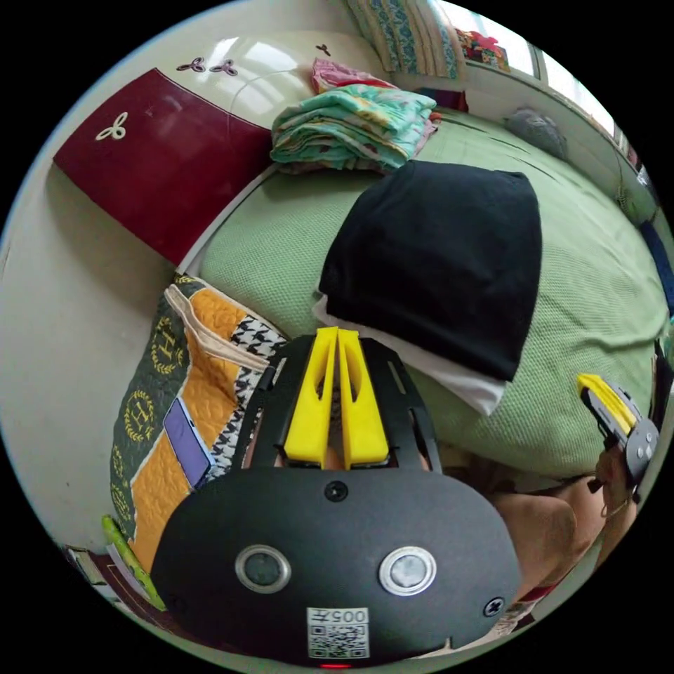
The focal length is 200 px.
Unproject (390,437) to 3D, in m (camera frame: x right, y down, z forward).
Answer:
(0.019, 0.036, 0.067)

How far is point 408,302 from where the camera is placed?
0.721 feet

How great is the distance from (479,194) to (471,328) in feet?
0.678

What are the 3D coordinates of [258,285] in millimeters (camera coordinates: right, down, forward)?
(-149, -101, 333)

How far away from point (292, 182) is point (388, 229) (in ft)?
1.414

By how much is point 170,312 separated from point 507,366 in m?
0.625

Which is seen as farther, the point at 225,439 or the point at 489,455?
the point at 225,439

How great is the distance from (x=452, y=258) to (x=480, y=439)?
26.7 cm

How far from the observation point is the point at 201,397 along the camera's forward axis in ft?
1.049

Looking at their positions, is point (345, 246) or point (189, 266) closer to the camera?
point (345, 246)

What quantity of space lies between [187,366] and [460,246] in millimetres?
531

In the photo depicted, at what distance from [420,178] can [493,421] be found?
0.356 m

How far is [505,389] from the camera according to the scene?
223mm

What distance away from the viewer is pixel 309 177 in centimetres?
42.6

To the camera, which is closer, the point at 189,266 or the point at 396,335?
the point at 396,335

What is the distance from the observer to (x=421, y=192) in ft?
0.616

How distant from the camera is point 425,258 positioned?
188mm

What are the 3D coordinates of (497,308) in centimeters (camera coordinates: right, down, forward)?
(21.2, -4.3, 21.3)

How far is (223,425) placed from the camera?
0.296 meters

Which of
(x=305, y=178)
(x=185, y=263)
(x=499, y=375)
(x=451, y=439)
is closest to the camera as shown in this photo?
(x=499, y=375)

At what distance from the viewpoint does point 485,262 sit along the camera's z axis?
215 mm

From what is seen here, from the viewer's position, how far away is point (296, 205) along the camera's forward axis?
390 millimetres

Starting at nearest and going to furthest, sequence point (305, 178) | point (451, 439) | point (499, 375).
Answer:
point (499, 375) < point (451, 439) < point (305, 178)
